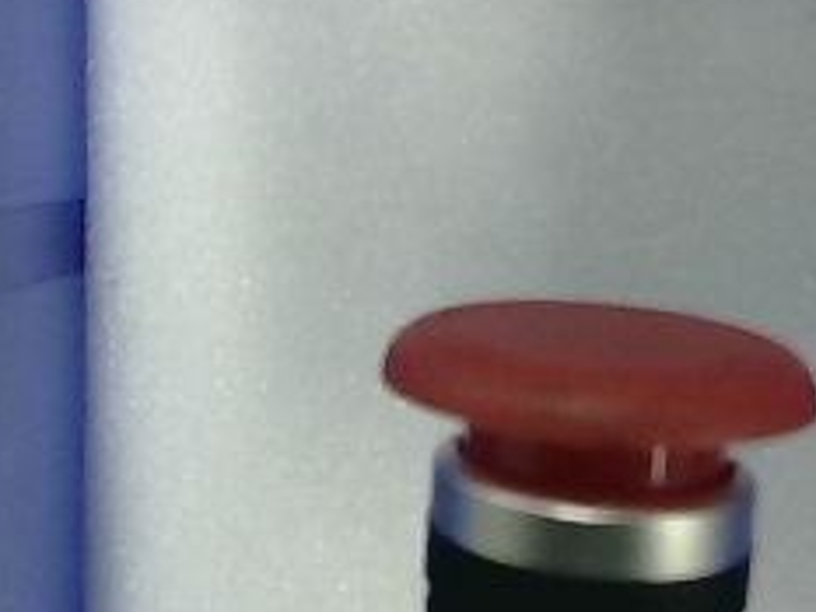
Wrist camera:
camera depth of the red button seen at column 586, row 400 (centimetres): 14.6
